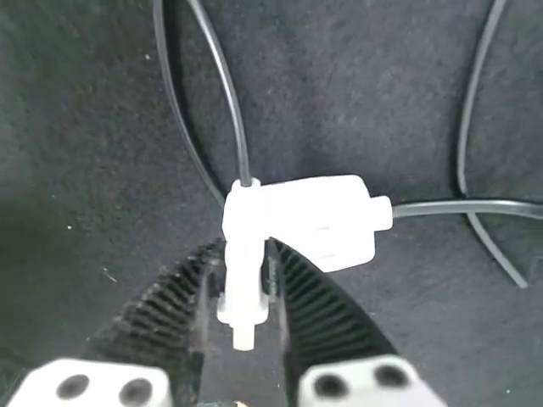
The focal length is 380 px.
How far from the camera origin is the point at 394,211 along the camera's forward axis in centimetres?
13.9

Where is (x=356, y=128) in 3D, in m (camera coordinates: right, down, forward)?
(0.029, -0.022, 0.124)

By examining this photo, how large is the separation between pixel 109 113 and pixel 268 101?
5.2 centimetres

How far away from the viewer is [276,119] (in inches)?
4.87

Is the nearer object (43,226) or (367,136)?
(367,136)

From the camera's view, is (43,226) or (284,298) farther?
(43,226)

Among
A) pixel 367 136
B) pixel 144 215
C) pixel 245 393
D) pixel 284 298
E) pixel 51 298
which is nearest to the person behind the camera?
pixel 284 298

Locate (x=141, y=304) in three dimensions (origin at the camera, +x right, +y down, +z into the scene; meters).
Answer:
(-0.031, 0.027, 0.096)

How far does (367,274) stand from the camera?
0.523 feet

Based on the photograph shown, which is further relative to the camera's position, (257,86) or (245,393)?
(245,393)

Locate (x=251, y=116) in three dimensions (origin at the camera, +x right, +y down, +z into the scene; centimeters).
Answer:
(-0.5, -2.6, 12.4)

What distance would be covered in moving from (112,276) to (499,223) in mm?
157

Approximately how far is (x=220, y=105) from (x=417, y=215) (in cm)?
8.1

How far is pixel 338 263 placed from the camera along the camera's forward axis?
13.9 cm

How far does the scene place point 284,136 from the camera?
0.127m

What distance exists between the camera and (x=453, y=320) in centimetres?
17.2

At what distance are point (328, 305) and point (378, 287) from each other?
7.3 centimetres

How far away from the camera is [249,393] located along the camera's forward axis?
21.3cm

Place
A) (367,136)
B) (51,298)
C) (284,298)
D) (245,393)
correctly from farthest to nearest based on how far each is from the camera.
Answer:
1. (245,393)
2. (51,298)
3. (367,136)
4. (284,298)

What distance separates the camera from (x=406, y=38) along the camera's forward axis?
10.8 cm

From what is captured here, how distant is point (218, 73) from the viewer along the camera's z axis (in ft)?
0.382

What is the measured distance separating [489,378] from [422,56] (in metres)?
0.170
